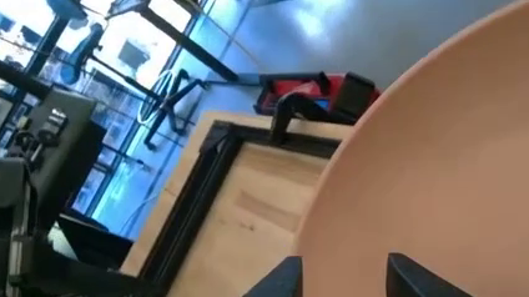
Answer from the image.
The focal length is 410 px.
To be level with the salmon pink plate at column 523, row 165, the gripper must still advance 4 cm.
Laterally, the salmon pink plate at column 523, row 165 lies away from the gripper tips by 7 cm right.
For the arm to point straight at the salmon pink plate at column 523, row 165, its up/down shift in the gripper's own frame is 2 cm up.
